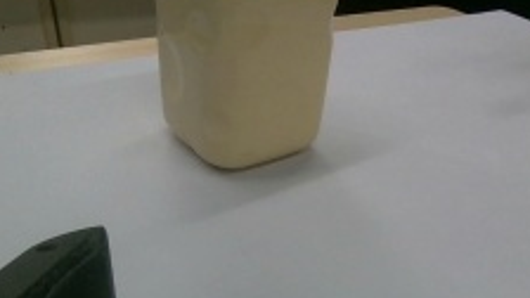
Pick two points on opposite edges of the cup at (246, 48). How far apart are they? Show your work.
Actual size ~ 9.8 cm
Opposite edges: (159, 48), (332, 48)
Size in the image = 332 - 159 = 173 px
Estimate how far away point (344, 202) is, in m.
0.296
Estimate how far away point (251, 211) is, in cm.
28.1
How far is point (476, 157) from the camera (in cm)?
35.6
